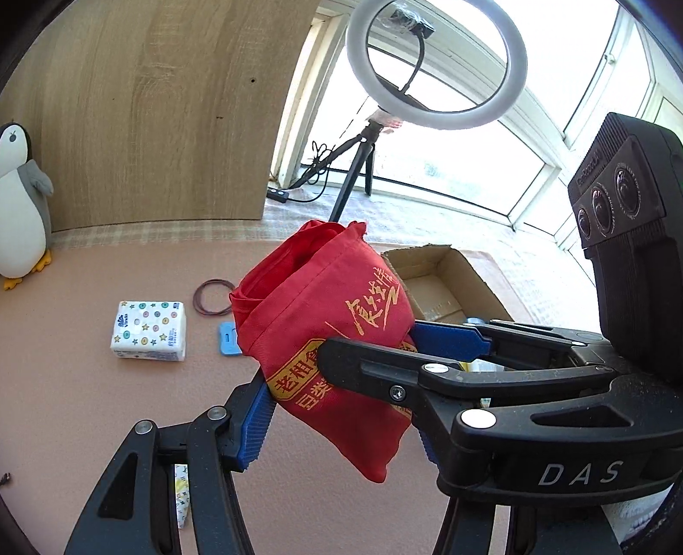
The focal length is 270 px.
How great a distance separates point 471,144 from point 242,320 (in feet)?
2.458

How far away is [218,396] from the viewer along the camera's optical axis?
0.205 m

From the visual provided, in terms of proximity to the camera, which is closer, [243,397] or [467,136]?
[243,397]

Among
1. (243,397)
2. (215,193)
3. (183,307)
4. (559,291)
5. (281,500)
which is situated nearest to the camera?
(243,397)

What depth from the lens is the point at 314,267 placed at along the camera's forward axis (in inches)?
4.28

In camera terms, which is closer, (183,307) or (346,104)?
(183,307)

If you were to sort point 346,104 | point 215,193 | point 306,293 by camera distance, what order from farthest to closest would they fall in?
point 346,104 > point 215,193 > point 306,293

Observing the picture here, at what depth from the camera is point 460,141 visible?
590 millimetres

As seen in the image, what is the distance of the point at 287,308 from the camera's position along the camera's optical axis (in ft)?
0.318

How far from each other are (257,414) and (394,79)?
0.441 m

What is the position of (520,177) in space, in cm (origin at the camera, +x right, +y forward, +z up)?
(64.0, 75.0, 37.2)

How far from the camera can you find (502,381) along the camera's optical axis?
0.053 metres

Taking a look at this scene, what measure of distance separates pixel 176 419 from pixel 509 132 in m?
0.947

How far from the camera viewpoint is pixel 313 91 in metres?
0.345

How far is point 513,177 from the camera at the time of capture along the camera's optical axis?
742mm

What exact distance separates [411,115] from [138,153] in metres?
0.388

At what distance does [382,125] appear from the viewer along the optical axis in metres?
0.373

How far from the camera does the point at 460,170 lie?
2.192ft

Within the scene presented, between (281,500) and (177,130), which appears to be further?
(177,130)

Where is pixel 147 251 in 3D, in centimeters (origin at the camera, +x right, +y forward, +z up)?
(-25.2, 27.8, 3.7)

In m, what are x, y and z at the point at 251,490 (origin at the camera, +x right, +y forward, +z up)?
(-0.075, 0.158, -0.174)

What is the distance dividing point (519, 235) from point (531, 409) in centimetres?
110.9

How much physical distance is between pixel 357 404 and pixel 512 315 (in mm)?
508
